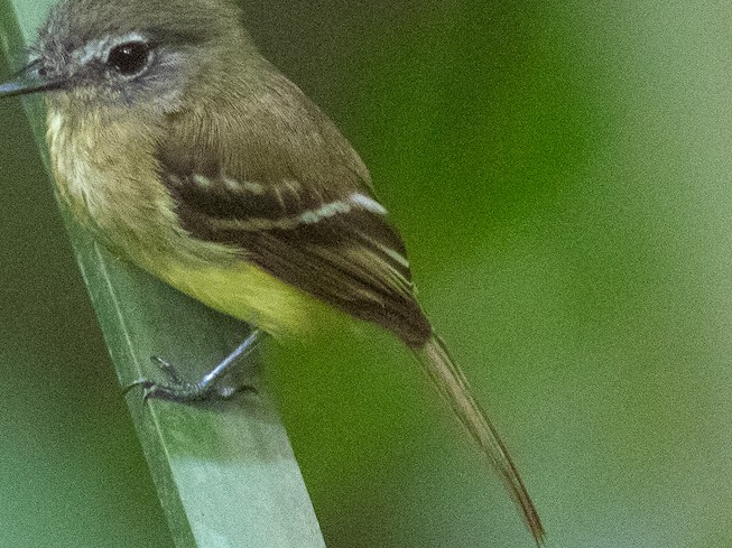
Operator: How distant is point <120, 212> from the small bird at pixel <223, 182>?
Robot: roughly 1.7 cm
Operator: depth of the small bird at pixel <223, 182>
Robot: roughly 29.5 cm
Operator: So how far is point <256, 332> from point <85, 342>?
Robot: roughly 2.4 cm
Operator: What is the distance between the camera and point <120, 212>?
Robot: roughly 28.7 cm
